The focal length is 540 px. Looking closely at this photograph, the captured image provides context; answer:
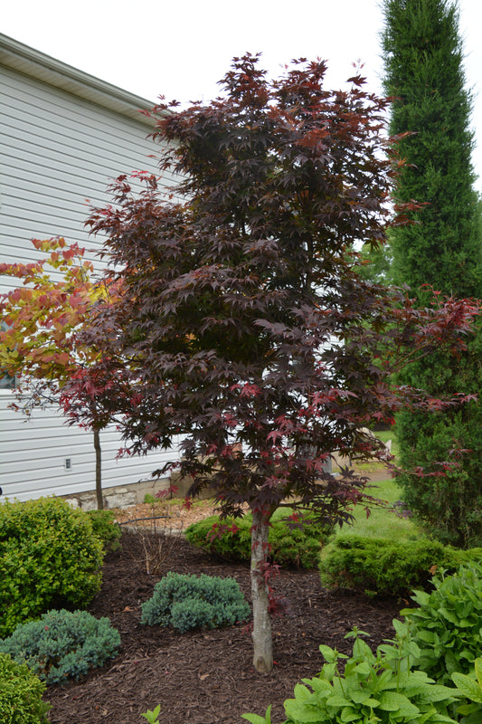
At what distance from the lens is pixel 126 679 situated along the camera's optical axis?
3.37 m

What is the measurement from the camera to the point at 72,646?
358cm

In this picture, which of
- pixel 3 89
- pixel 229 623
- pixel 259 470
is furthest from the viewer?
pixel 3 89

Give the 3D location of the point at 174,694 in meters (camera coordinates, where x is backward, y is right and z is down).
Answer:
(-3.12, -0.39, 1.93)

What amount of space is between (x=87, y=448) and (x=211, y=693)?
5310 mm

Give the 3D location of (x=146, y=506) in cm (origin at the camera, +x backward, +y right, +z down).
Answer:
(-851, -149, 229)

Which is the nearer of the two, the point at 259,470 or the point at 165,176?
the point at 259,470

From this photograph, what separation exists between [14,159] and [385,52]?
16.6 feet

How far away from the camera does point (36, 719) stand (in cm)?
254

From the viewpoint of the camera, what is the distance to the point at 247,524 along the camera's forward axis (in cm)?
575

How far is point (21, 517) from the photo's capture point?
4301 mm

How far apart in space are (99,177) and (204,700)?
7.57 metres

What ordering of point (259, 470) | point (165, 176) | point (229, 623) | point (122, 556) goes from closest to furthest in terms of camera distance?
1. point (259, 470)
2. point (229, 623)
3. point (122, 556)
4. point (165, 176)

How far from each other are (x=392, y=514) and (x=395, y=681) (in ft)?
19.6

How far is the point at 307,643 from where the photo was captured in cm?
369

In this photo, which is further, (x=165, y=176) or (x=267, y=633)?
(x=165, y=176)

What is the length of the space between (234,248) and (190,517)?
5.61 m

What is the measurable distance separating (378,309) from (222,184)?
3.97 ft

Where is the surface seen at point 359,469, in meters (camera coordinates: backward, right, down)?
(-11.11, 2.46, 2.22)

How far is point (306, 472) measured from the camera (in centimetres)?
299

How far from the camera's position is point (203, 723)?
2822 millimetres

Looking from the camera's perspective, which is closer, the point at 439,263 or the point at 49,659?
the point at 49,659

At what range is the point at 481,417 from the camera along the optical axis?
5.89 meters
